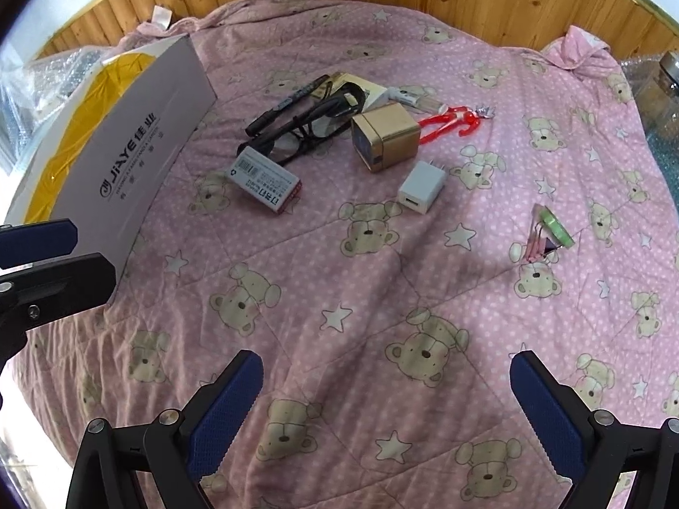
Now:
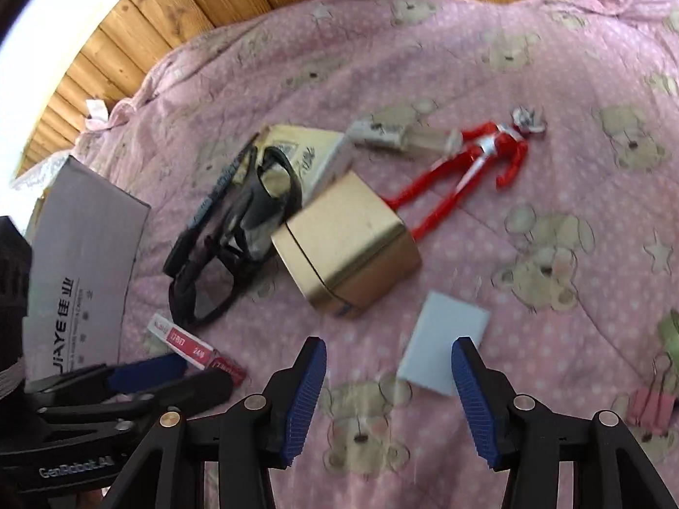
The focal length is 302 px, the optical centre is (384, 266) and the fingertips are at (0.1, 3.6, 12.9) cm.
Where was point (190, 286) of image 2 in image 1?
[268, 143]
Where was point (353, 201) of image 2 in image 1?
[398, 112]
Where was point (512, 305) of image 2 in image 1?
[458, 183]
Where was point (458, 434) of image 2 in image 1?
[425, 233]
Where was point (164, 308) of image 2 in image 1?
[228, 157]
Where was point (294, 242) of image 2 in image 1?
[366, 121]
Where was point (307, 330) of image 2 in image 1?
[346, 175]
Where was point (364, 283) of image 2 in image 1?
[394, 148]
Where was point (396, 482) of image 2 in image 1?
[389, 251]
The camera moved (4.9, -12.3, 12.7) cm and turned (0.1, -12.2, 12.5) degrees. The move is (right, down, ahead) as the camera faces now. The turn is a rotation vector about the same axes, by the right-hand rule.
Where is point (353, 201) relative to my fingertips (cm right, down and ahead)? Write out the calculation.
Match in image 1: (398, 112)
Lens distortion: too large to triangulate
Depth by eye ~ 13.0 cm
Right of the camera = (x - centre x) * depth / focal length = (353 - 384) * 13.0 / 302 = -1.3 cm
Down from the camera = (y - centre y) * depth / focal length = (201 - 266) * 13.0 / 302 = -2.8 cm
Offset = (right, down, depth) - fingertips = (-1.3, -2.8, 13.0) - (0.1, 3.6, 12.9) = (-1.4, -6.4, 0.1) cm
Between the fingers? no
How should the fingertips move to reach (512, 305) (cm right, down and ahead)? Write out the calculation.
Match in image 1: (458, 183)
Lens distortion: too large to triangulate
Depth by eye ~ 14.0 cm
Right of the camera ~ 6.4 cm
Down from the camera ~ 2.0 cm
Offset = (right, down, depth) - fingertips = (6.4, 2.0, 14.0) - (0.1, 3.6, 12.9) = (6.3, -1.6, 1.1) cm
Between the fingers? no
